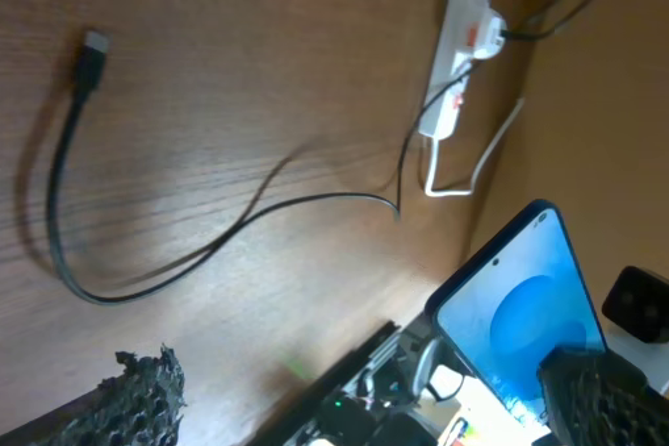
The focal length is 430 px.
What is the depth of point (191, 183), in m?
0.281
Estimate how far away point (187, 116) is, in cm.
26.0
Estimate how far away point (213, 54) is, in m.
0.258
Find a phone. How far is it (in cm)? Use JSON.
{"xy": [510, 309], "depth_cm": 20.4}
